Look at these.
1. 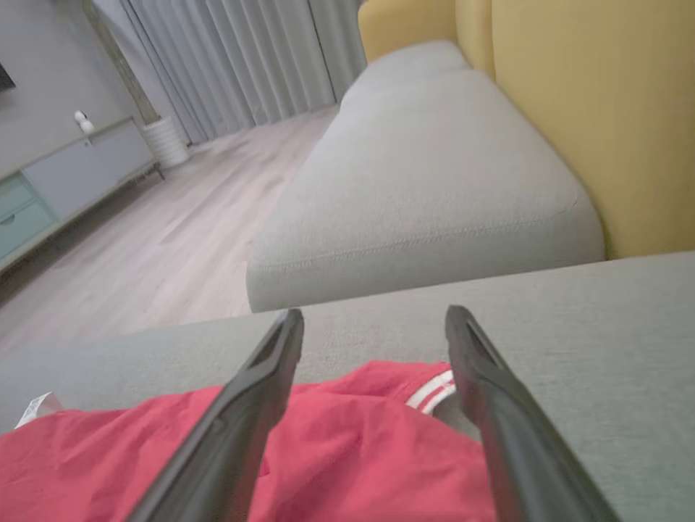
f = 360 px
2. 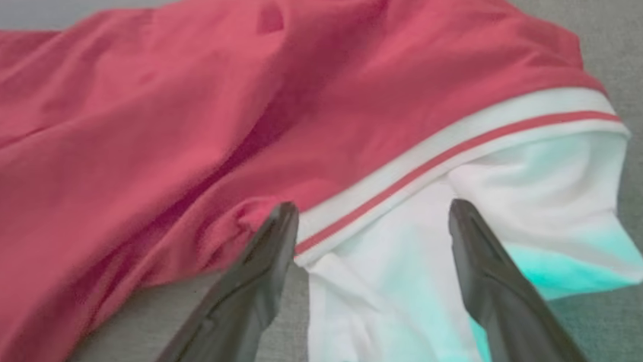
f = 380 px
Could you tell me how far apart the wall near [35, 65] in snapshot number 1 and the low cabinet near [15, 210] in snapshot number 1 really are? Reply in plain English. It's about 127 cm.
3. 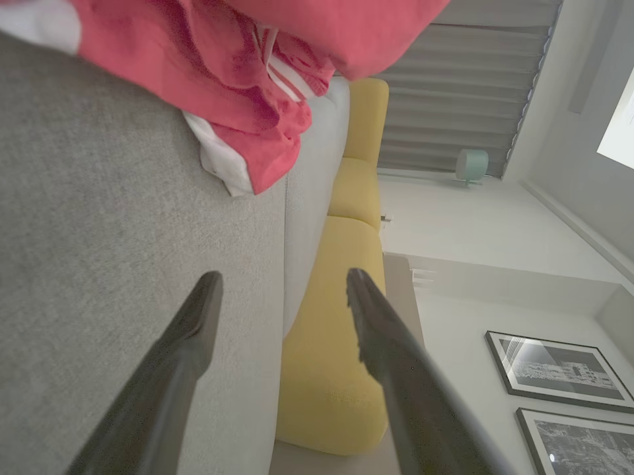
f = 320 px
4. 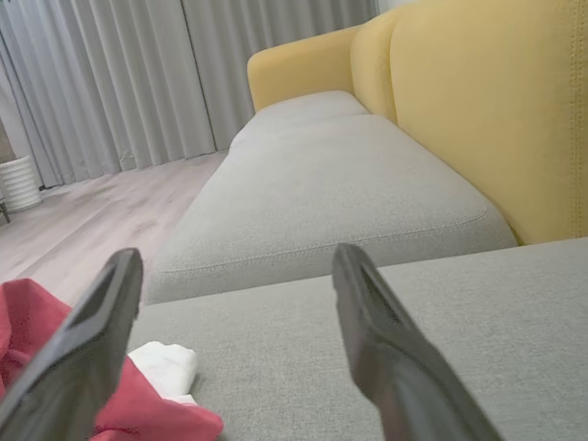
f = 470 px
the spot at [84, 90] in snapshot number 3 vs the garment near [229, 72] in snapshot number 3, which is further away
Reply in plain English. The garment near [229, 72] in snapshot number 3 is deeper.
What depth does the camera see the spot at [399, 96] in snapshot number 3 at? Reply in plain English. 352 cm.
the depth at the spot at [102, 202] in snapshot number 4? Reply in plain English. About 291 cm.
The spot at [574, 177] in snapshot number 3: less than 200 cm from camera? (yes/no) No.
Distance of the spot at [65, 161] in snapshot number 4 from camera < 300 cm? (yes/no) No.
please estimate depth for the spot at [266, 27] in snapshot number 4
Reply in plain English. About 363 cm.
